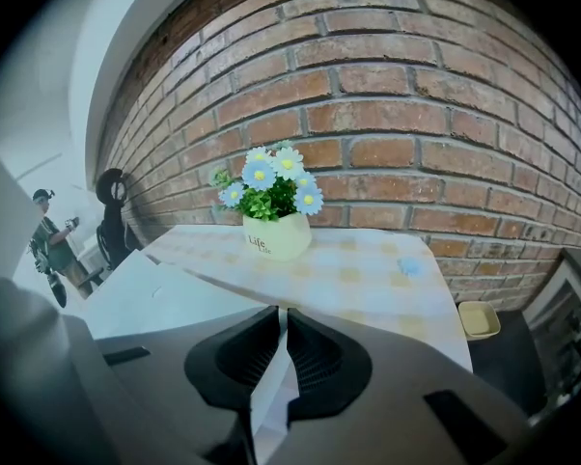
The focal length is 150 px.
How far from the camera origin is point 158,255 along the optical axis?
34.3 centimetres

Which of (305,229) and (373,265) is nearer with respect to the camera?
(373,265)

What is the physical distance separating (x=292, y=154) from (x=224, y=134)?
226mm

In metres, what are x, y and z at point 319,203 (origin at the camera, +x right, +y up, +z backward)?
(0.036, 0.036, -0.175)

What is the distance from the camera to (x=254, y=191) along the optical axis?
178 mm

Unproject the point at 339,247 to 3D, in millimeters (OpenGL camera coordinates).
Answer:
(86, -26, -251)

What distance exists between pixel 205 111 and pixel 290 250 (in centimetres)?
35.8

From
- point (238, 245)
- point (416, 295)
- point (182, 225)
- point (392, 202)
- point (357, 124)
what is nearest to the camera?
point (416, 295)

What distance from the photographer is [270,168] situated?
0.488ft

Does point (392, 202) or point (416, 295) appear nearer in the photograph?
point (416, 295)

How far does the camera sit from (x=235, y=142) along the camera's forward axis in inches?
10.55

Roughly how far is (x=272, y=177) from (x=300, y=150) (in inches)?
5.30

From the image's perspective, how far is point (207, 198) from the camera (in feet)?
1.237

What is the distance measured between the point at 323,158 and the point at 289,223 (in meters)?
0.132

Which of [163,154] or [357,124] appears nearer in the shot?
[357,124]

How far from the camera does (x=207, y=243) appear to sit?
1.125ft

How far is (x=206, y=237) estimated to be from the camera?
14.57 inches

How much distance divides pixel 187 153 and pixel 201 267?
30.7 cm

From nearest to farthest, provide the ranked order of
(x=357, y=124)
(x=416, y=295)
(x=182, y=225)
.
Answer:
(x=416, y=295)
(x=357, y=124)
(x=182, y=225)

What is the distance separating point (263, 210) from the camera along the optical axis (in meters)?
0.184

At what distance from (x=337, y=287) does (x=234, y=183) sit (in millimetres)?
201

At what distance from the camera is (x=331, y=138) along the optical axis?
0.709 feet

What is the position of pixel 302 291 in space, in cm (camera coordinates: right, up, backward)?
(1.7, -8.0, -18.9)
